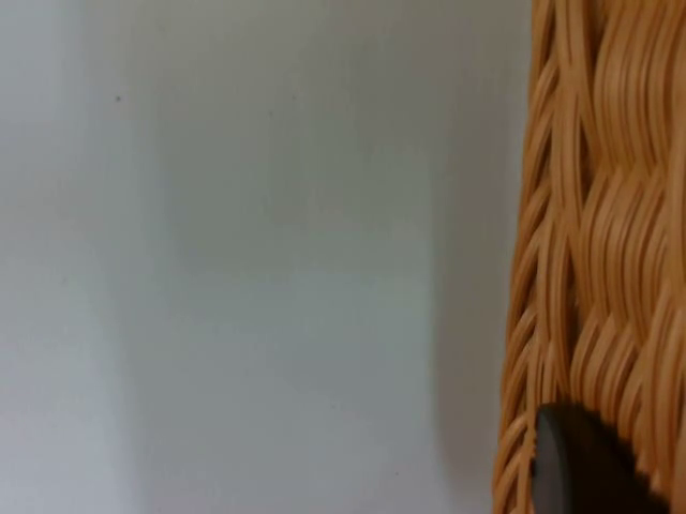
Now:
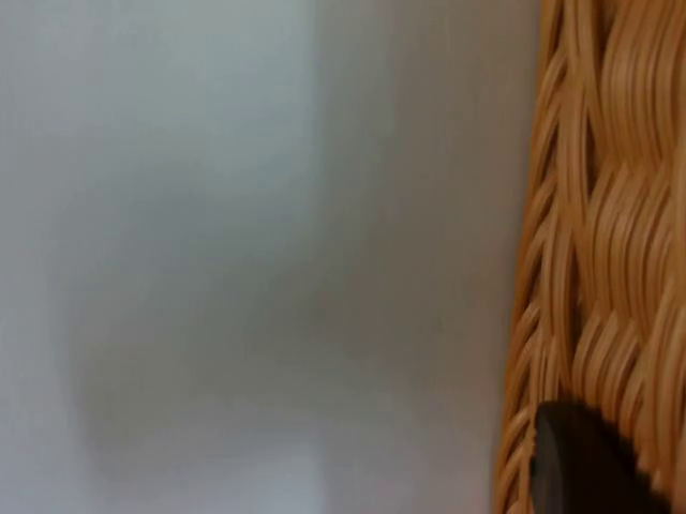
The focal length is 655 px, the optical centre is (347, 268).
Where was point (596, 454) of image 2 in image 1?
on the gripper
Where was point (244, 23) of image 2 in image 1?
out of view
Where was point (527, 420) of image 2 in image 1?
on the gripper
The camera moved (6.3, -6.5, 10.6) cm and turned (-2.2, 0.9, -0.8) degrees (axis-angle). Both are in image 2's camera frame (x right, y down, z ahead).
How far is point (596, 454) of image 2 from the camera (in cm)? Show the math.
Match in image 1: it moves with the camera, so can't triangulate
Depth ≈ 10.4 cm
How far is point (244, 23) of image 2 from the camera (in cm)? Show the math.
Match in image 1: out of view, so can't triangulate
Depth ≈ 10.7 cm
